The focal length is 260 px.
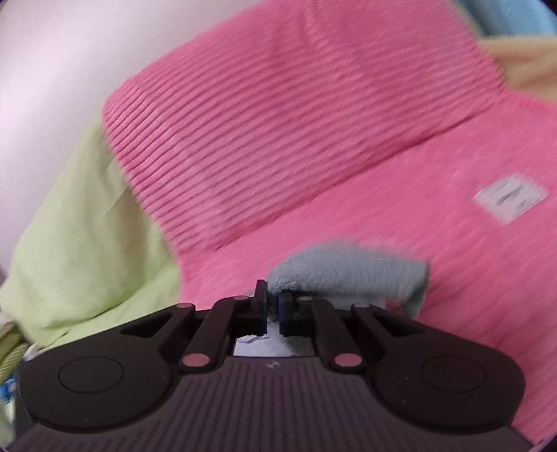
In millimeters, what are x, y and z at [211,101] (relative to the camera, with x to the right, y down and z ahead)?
(-124, -242, 439)

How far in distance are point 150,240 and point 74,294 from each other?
42.1 cm

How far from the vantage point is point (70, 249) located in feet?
1.997

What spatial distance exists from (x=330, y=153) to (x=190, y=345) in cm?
43.7

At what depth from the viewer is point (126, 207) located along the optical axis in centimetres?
56.8

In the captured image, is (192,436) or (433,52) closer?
(192,436)

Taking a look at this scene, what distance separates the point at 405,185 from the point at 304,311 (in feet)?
1.057

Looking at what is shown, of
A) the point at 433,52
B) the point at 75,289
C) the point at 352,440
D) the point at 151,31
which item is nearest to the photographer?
the point at 352,440

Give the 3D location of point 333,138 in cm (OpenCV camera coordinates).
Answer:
(10.1, -16.3, 43.9)

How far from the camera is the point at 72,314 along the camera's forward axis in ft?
2.333

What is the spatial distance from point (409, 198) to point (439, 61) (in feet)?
1.113

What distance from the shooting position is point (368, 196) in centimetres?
38.3

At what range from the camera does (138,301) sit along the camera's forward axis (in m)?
0.636

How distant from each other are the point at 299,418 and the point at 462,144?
45.5cm

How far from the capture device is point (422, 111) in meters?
0.398

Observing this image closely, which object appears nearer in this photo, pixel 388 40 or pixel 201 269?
pixel 388 40

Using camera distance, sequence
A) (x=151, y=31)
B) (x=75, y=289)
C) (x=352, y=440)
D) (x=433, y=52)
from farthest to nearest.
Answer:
(x=75, y=289) > (x=151, y=31) > (x=433, y=52) > (x=352, y=440)

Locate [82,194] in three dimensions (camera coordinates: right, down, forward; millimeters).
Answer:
(-521, -95, 550)

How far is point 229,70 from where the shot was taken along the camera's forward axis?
1.389ft

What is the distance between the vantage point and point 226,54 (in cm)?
41.9

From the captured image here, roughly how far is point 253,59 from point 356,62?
19.5 cm

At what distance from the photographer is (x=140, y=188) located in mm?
525

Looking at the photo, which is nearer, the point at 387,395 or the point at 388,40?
the point at 387,395
